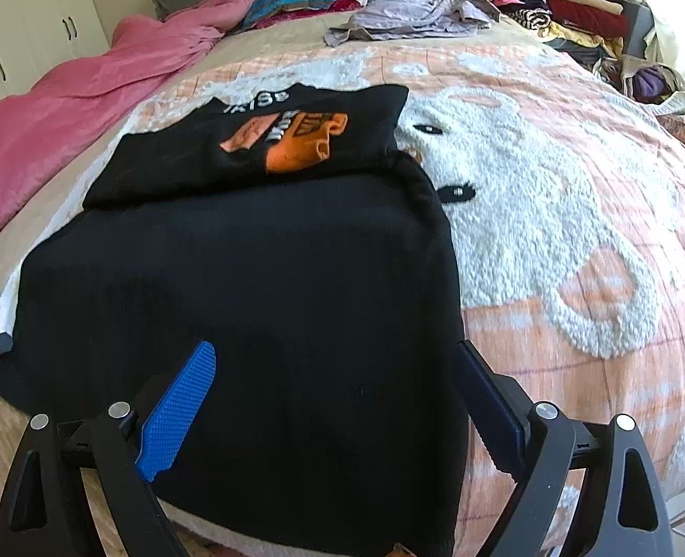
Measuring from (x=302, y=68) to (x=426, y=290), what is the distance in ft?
1.708

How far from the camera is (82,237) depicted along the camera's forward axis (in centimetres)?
24.1

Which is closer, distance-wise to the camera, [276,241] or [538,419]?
[538,419]

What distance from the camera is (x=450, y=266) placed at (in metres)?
0.167

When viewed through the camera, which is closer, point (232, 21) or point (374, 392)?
point (374, 392)

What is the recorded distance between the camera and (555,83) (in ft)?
1.139

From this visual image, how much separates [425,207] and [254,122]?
0.734 feet

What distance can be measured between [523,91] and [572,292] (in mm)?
328

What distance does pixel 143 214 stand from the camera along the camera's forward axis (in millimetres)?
251

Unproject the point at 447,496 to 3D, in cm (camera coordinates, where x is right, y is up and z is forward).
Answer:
(4.7, -9.8, 11.2)

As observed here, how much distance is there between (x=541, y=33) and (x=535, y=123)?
1396 mm

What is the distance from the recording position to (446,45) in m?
0.506

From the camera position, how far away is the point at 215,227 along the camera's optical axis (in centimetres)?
21.4

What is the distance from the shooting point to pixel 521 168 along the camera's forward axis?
21.8 centimetres

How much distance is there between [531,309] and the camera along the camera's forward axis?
0.155 m

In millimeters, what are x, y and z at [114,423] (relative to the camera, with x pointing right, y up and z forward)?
(-59, -39, 61)

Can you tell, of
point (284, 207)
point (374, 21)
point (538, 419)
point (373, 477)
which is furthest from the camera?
point (374, 21)

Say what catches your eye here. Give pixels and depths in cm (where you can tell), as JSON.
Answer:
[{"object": "black T-shirt", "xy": [252, 292], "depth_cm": 17.9}, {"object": "pink blanket", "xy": [65, 114]}]
